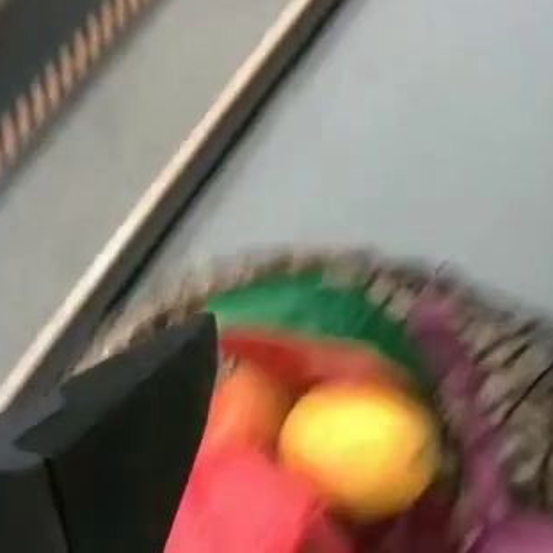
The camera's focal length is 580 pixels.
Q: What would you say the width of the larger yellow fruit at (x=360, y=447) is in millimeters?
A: 64 mm.
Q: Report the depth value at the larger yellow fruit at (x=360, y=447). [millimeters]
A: 234 mm.
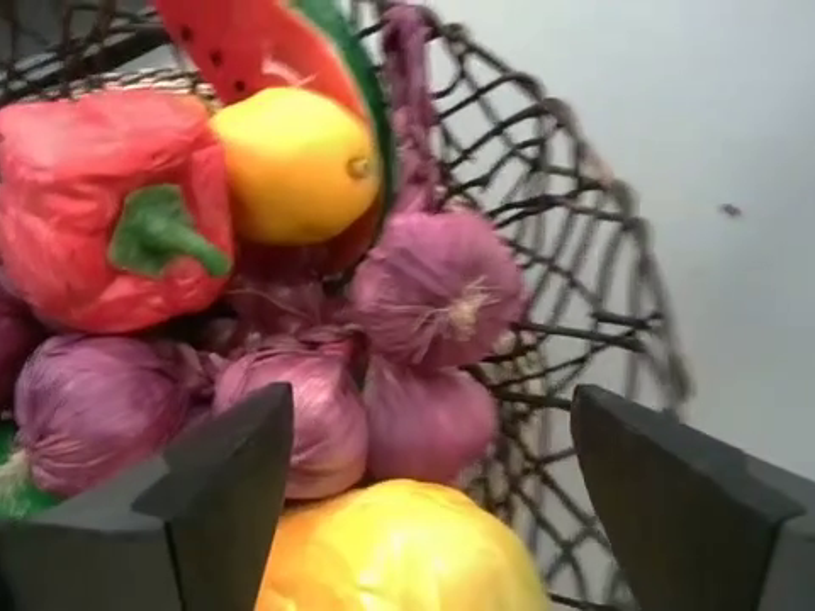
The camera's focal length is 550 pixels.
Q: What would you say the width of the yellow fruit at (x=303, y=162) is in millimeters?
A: 50 mm.
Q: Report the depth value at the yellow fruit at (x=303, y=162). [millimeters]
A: 177 mm.
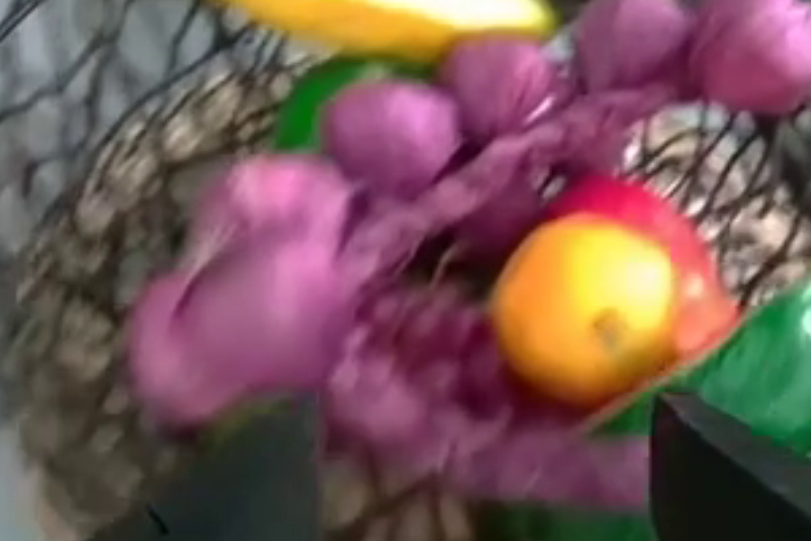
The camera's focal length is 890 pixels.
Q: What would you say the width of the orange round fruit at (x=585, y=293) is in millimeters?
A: 52 mm.
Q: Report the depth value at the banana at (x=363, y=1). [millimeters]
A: 325 mm.
